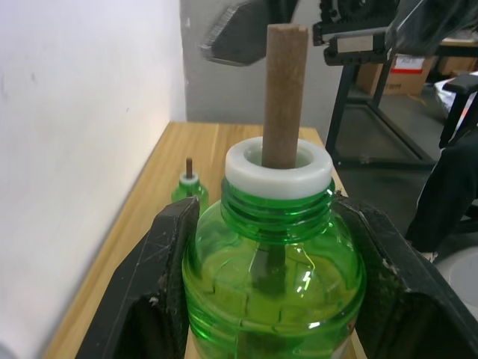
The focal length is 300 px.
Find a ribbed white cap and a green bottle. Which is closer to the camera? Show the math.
Ribbed white cap: pixel (302, 181), depth ≈ 6.0 cm
Green bottle: pixel (190, 187), depth ≈ 33.2 cm
Comparison: 6.0 < 33.2
Closer: ribbed white cap
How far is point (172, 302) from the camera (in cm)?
6.2
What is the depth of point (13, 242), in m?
0.202
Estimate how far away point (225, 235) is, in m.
0.069
